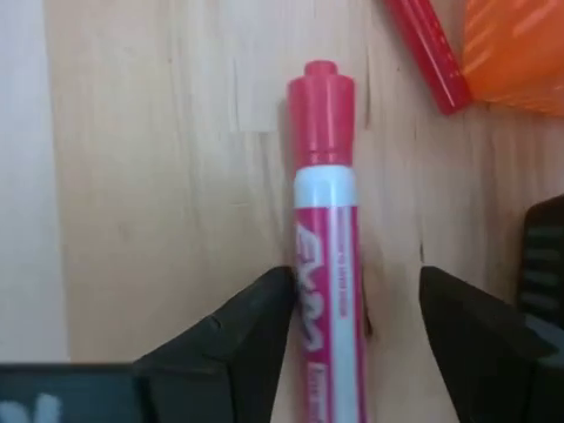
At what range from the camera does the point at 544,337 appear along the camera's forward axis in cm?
6.0

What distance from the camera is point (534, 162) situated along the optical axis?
10.2 centimetres

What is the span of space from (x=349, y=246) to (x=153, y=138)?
5.0 cm

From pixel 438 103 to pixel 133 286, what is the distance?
0.087 metres

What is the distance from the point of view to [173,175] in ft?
0.289

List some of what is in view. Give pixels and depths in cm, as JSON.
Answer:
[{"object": "pink marker", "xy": [327, 259], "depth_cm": 8.3}]

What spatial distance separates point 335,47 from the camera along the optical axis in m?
0.093

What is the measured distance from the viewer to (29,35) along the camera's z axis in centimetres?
8.3

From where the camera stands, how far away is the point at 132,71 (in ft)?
0.284

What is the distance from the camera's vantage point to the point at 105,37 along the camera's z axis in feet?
0.281

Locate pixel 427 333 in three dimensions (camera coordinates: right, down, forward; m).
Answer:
(0.039, 0.033, 0.099)

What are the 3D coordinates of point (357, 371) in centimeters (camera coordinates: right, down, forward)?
(1.7, 3.6, 8.5)

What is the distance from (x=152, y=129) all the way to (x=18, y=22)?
33mm

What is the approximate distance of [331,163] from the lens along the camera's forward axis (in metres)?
0.083

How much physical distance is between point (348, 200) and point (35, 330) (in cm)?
7.2
